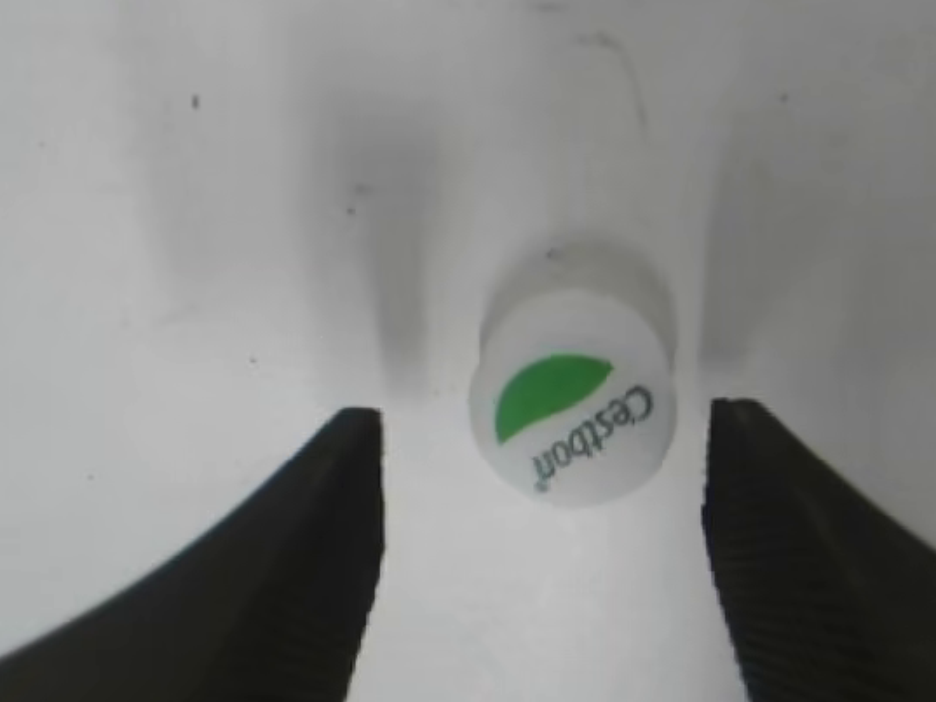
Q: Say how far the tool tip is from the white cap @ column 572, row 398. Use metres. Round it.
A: 0.01 m
